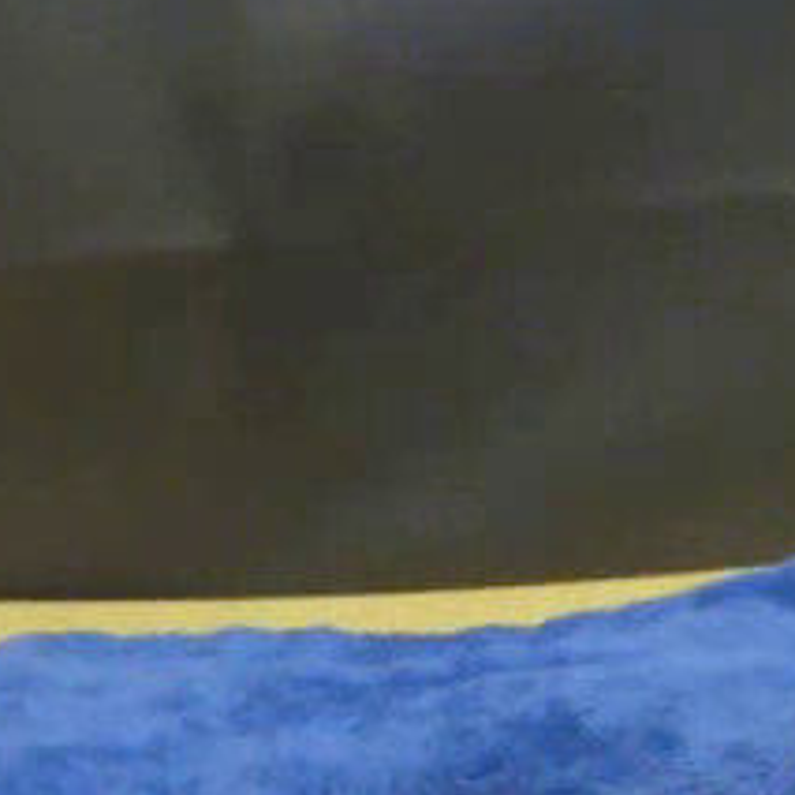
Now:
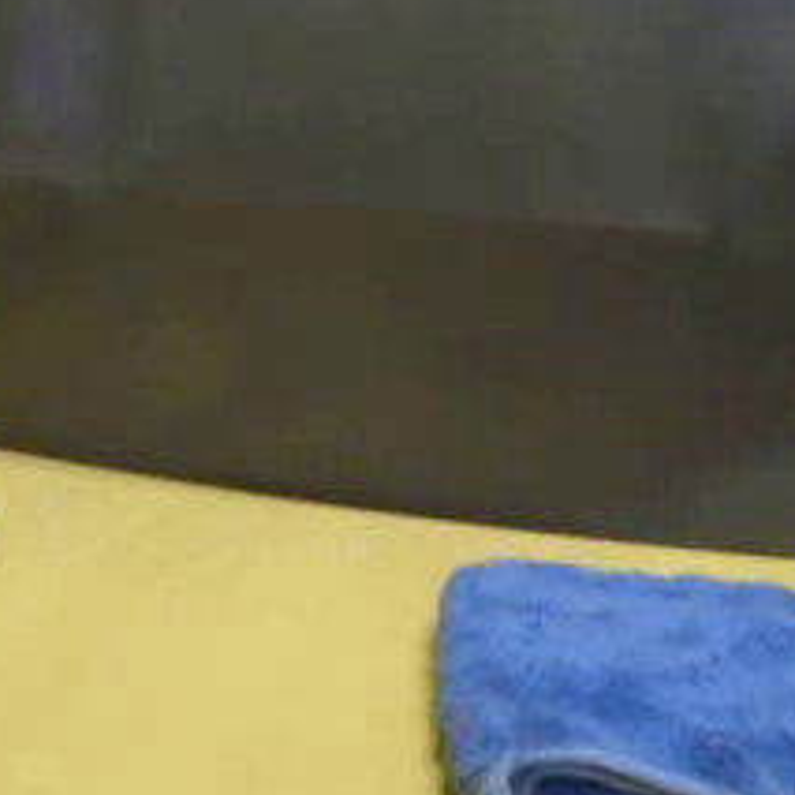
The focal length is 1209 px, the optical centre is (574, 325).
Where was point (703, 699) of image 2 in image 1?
[153, 775]
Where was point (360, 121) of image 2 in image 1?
out of view
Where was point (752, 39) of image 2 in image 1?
[241, 13]
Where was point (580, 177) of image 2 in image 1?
[89, 203]
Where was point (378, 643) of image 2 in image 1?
out of view
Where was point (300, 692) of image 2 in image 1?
out of view
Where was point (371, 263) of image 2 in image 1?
out of view
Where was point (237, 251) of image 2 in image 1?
out of view
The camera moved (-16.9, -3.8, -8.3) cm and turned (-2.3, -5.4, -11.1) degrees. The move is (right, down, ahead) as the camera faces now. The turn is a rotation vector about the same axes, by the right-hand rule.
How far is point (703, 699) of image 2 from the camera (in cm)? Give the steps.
Same point in image 1: (153, 775)
Lens distortion: too large to triangulate
Depth by eye ~ 42.5 cm
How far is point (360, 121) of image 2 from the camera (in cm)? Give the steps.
Same point in image 1: out of view, so can't triangulate
Depth by eye ~ 64.6 cm
